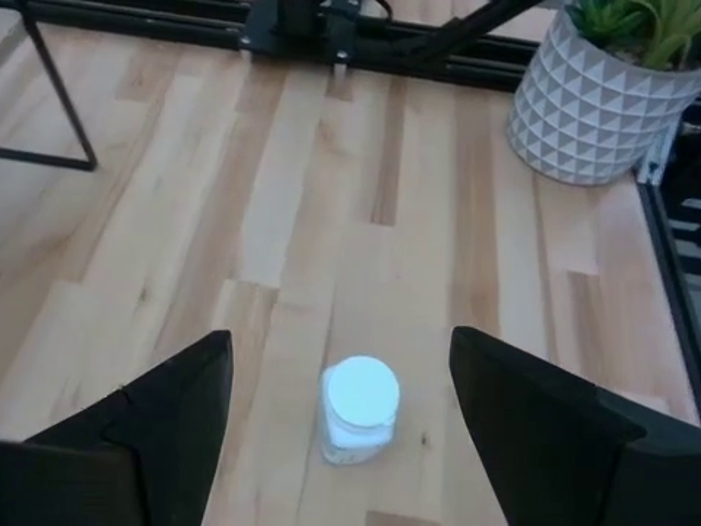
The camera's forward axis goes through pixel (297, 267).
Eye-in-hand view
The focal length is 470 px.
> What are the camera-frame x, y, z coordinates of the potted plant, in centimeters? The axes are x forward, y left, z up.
(36.9, -26.4, 17.0)
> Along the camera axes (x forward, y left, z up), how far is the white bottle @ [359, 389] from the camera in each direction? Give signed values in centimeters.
(25.6, -3.3, -6.5)
